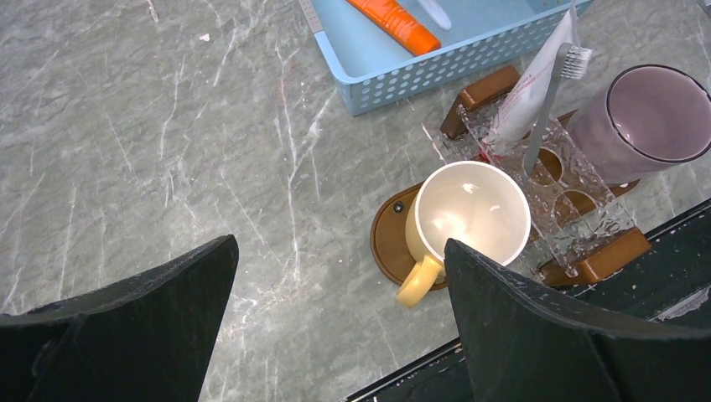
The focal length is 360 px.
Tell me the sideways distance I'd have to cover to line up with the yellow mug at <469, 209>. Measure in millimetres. right by 106 mm
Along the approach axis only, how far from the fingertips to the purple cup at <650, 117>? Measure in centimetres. around 20.1 cm
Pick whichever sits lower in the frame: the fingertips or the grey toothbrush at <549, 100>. the fingertips
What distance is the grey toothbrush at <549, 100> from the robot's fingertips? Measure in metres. around 0.188 m
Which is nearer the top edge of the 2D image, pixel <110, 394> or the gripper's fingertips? the gripper's fingertips
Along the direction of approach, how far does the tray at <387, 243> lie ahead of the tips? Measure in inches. around 4.3 in
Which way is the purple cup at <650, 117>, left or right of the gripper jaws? right
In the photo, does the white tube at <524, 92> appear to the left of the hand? no
